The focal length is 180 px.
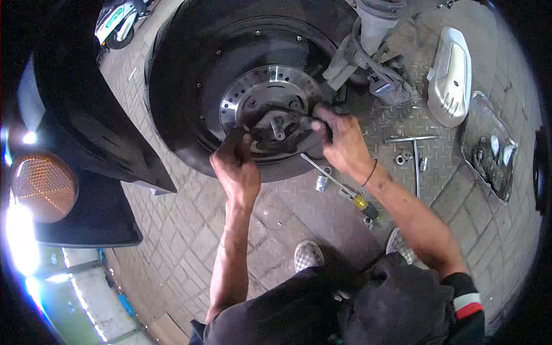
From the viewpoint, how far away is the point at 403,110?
409 millimetres

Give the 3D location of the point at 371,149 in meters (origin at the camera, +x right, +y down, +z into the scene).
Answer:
(0.270, -0.063, 0.457)

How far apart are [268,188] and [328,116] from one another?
1.217 ft

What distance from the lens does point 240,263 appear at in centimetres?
28.4

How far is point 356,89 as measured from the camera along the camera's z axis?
308 millimetres

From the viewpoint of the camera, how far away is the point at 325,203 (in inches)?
20.15

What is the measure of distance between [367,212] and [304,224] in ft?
0.668

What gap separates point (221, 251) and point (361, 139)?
30.5 centimetres

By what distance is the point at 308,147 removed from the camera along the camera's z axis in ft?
1.411

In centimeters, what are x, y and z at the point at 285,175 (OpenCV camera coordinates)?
(2.2, 1.2, 46.0)

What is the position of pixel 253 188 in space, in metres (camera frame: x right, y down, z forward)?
(-0.036, 0.027, 0.270)

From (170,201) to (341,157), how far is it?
876 mm

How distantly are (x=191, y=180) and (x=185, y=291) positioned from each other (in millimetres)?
785

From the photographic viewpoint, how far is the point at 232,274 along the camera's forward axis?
0.897 ft

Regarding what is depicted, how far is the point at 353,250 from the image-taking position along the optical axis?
47.5cm

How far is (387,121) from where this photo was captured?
43.4cm

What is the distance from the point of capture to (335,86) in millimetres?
250

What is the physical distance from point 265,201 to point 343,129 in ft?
1.330
